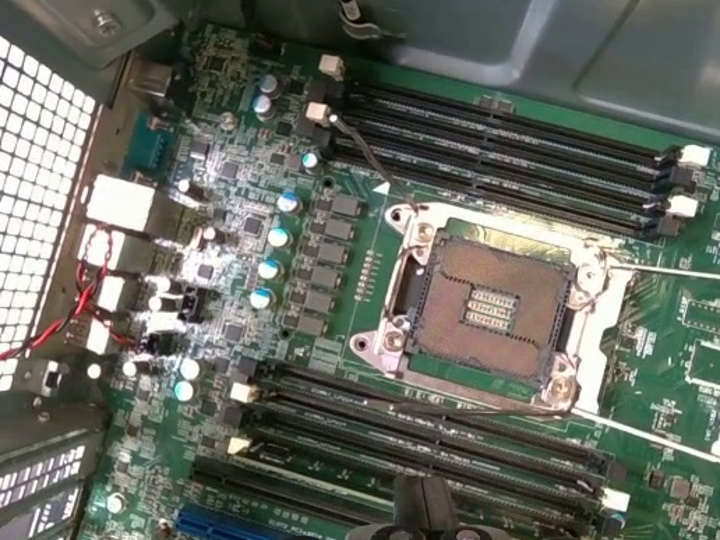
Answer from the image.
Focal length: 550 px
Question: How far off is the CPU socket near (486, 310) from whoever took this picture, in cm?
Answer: 22.6

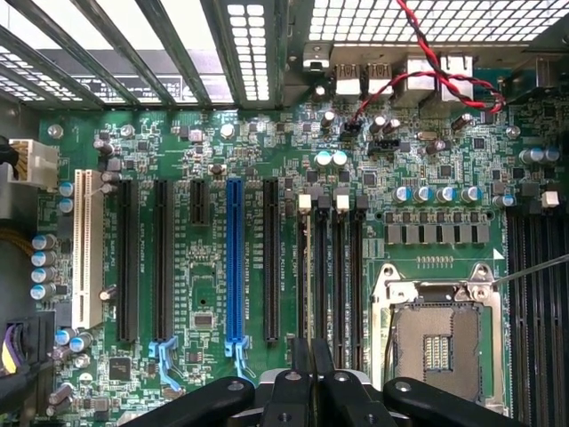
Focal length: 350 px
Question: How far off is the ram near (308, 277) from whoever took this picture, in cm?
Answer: 19.9

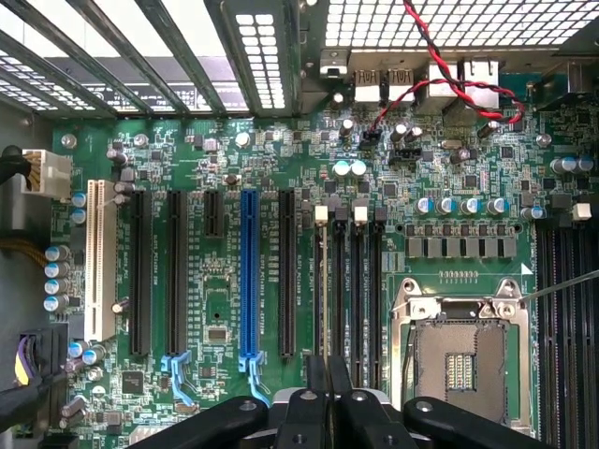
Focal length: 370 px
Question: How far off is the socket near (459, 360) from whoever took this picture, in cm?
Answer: 20.3

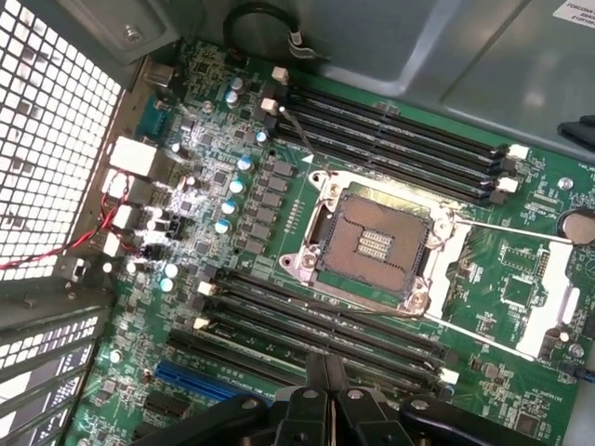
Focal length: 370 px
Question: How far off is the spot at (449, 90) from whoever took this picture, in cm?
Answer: 20.4

